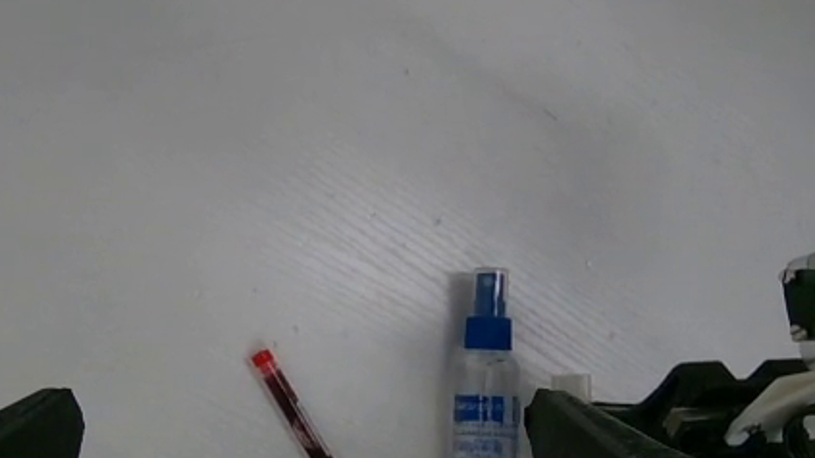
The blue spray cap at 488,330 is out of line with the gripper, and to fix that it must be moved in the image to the left.
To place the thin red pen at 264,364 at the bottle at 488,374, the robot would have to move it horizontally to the right in the image.
